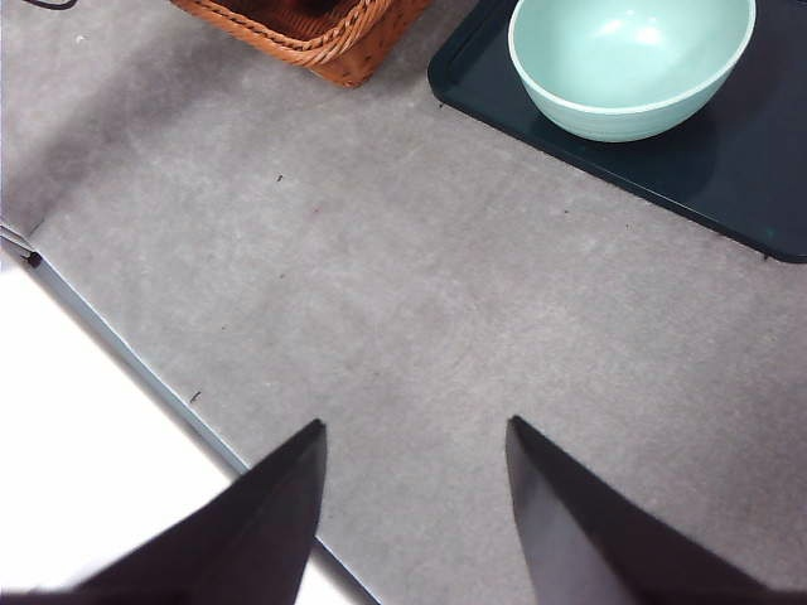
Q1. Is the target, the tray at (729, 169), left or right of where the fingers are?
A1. Right.

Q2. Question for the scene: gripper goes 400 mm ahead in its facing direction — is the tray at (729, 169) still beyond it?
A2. Nope.

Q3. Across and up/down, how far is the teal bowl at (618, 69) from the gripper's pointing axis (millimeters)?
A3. Right 125 mm / up 77 mm.

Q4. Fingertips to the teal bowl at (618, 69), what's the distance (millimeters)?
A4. 309 mm.

